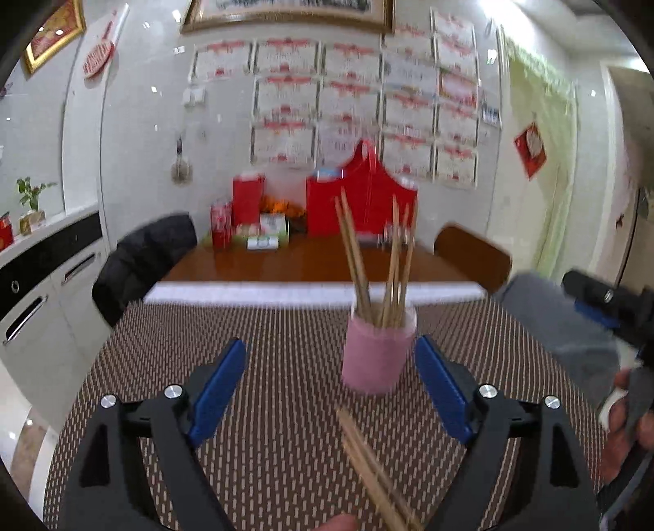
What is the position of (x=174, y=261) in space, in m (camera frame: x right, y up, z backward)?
(-0.473, 0.037, -0.673)

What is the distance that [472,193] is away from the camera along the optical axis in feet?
3.654

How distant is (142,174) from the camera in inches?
33.49

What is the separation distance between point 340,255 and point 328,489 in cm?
62.2

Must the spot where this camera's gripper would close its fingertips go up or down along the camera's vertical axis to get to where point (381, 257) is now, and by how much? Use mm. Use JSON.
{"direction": "up", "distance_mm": 84}

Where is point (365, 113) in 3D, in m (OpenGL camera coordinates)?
(0.154, 0.673, -0.900)

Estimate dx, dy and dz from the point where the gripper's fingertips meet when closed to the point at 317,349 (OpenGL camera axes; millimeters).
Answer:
(-17, -82, -248)

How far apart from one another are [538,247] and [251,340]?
7.067 feet

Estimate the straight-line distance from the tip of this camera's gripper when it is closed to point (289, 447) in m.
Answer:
0.188

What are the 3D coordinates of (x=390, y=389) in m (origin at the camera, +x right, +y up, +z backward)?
(0.083, -0.156, -0.308)

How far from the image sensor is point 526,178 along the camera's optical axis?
1.223m

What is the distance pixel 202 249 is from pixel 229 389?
0.729m

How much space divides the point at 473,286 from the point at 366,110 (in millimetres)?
812

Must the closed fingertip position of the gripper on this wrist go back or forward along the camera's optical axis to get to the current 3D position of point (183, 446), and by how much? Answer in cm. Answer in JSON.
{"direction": "back", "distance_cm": 8.4}

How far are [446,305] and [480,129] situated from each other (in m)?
1.065

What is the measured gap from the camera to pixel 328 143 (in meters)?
0.941

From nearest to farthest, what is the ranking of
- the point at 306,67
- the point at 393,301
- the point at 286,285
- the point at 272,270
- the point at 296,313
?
the point at 393,301
the point at 296,313
the point at 286,285
the point at 272,270
the point at 306,67

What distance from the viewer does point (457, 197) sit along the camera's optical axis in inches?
43.83

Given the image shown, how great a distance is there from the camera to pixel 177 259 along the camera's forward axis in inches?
26.99

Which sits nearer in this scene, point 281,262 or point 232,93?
point 281,262

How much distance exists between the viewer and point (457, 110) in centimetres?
91.3

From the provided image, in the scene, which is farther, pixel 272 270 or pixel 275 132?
pixel 275 132

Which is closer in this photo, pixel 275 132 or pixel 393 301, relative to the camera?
pixel 393 301

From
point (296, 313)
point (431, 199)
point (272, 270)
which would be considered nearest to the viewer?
point (296, 313)

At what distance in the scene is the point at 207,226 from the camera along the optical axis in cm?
101.4

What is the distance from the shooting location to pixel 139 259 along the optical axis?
21.10 inches

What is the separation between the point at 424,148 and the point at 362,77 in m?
0.422
